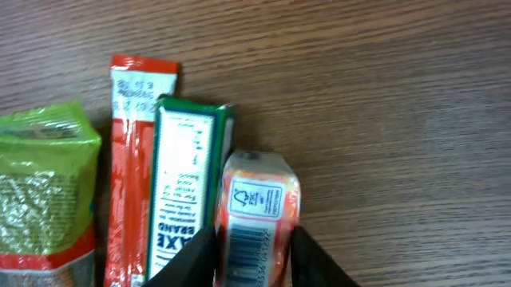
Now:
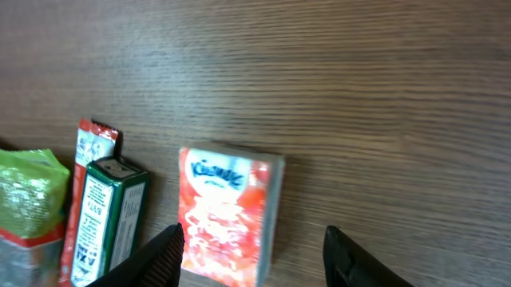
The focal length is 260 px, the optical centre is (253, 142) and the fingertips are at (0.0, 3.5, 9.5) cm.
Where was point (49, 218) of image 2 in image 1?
[78, 216]
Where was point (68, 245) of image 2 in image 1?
[114, 251]
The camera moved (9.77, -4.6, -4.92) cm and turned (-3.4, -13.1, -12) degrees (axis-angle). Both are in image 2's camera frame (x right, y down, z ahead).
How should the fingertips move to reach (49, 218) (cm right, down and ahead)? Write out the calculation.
Match in image 1: (78, 216)
Lens distortion: small
With the camera's turn undone = (78, 216) rotated by (3.4, 13.1, 12) degrees = (147, 165)
Parallax in x = 147 - 49 = 98 px
Pixels from centre = 147 - 253 = -106 px
Depth = (focal length * move right - pixels from centre * move ahead) / parallax = (260 * 9.77 - (-106) * (-4.92)) / 98 = (2540.2 - 521.52) / 98 = 2018.68 / 98 = 20.6 cm
Right of the camera ≈ -16.4 cm
Down from the camera ≈ 6.1 cm
From the fingertips = (right, down, depth) - fingertips = (-16.4, 6.1, 20.6) - (0.0, 3.5, 9.5) = (-16.4, 2.6, 11.1) cm
If I closed now, would that point be between the fingertips? no
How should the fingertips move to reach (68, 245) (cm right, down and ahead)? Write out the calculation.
Match in image 1: (114, 251)
Lens distortion: small
With the camera's turn undone = (114, 251) rotated by (3.4, 13.1, 12) degrees = (169, 202)
Parallax in x = 169 - 68 = 101 px
Pixels from centre = 169 - 253 = -84 px
Depth = (focal length * move right - pixels from centre * move ahead) / parallax = (260 * 9.77 - (-84) * (-4.92)) / 101 = (2540.2 - 413.28) / 101 = 2126.92 / 101 = 21.1 cm
Right of the camera ≈ -15.2 cm
Down from the camera ≈ 8.5 cm
From the fingertips = (right, down, depth) - fingertips = (-15.2, 8.5, 21.1) - (0.0, 3.5, 9.5) = (-15.2, 5.0, 11.6) cm
If I closed now, would that point be between the fingertips? no
